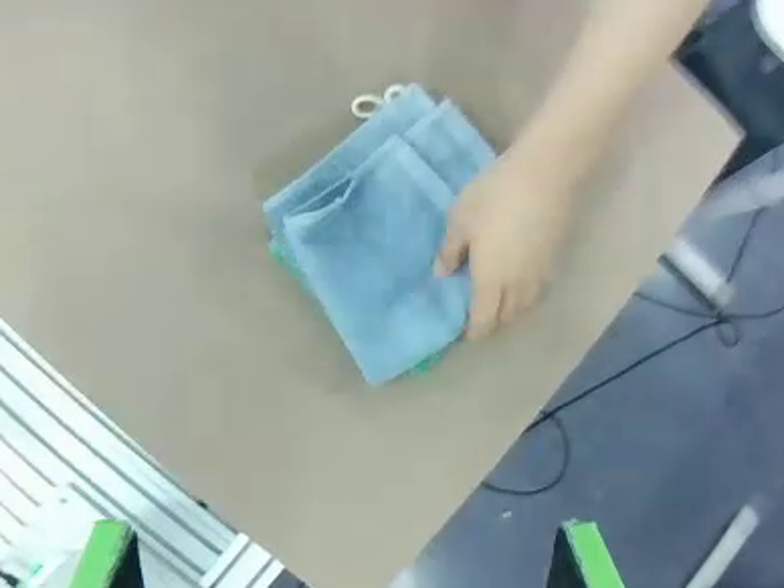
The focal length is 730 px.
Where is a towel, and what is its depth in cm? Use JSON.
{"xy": [360, 223], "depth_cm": 58.4}
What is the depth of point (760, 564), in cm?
158.9
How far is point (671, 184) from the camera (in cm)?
64.5
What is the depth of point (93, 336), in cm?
60.3
